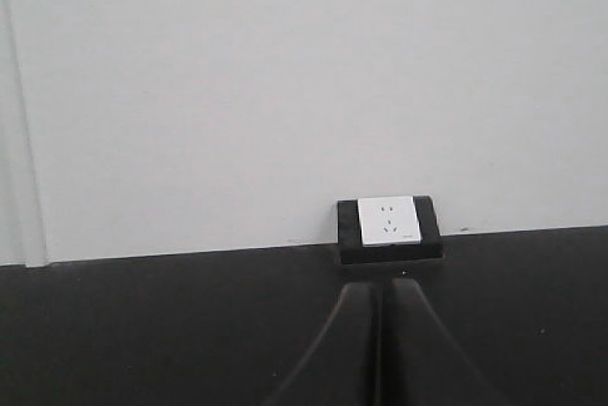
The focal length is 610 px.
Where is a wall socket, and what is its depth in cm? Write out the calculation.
Location: (388, 219)
Endpoints: (359, 222), (417, 219)
Span in the image = √((417 - 359)² + (222 - 219)²) = 58 px
Actual span ≈ 8.9 cm
Depth = focal length · actual span / span in the image = 610 · 8.9 / 58 = 93.6 cm
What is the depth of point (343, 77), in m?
0.908
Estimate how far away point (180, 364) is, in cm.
63.3
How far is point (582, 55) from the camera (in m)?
0.945
